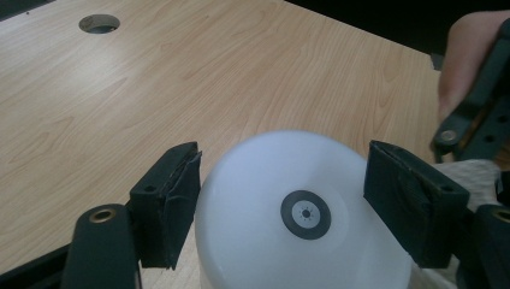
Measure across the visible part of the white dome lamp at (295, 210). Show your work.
Physical span ≈ 5.9 cm
Opposite edges: (196, 210), (372, 210)
Apparent span = 372 − 196 = 176 px
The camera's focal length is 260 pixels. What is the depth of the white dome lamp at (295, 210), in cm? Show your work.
Distance from the camera = focal length × physical span / apparent span = 260 × 5.9 / 176 = 8.7 cm
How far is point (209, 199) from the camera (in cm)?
8.4
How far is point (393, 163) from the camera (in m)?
0.08
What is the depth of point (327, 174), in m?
0.11
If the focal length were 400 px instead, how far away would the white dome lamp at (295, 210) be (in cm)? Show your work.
Distance from the camera = focal length × physical span / apparent span = 400 × 5.9 / 176 = 13.4 cm
